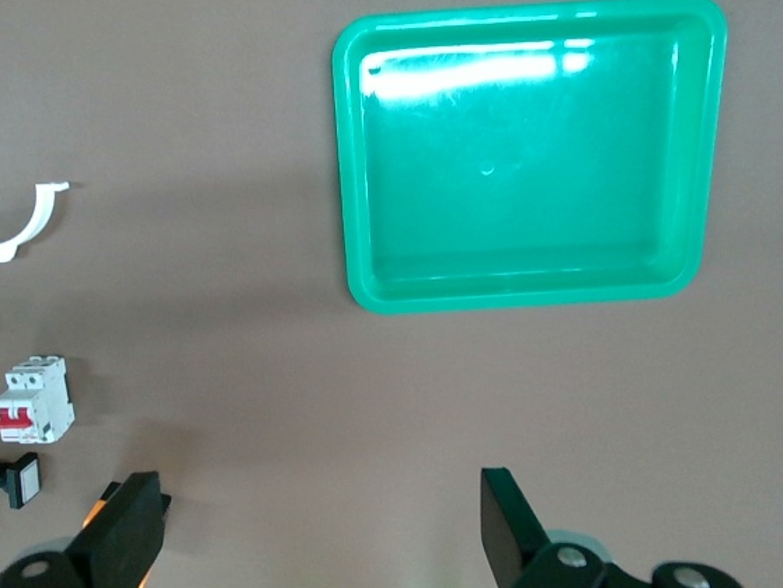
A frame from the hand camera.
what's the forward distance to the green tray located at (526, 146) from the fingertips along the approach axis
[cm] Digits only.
35.6
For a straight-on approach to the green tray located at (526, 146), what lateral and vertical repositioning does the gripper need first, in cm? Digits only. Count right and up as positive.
(17.2, 14.5)
